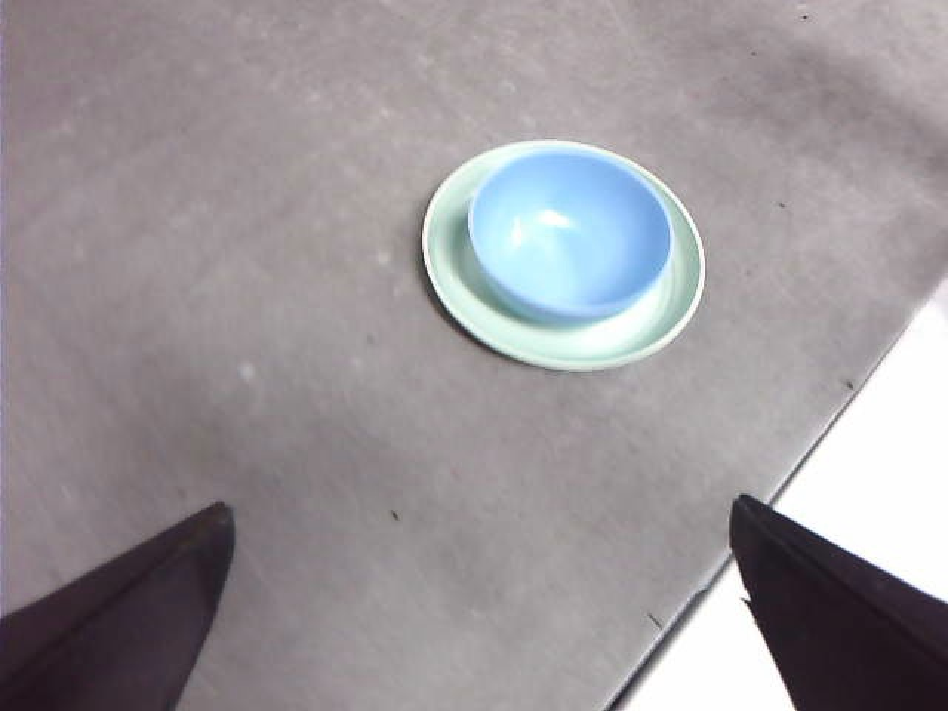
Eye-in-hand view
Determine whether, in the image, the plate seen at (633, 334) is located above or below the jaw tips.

In the image, the plate seen at (633, 334) is above the jaw tips.

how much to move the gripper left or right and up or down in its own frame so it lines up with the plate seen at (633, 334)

Go 10.3 cm right and 8.0 cm down.

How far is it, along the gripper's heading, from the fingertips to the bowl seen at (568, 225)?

39.5 cm along the approach axis.

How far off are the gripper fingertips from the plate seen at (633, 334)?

approx 36.7 cm

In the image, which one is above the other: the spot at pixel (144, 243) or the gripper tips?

The spot at pixel (144, 243) appears above the gripper tips in the image.

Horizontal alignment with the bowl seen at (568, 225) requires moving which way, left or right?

Right, that's it.

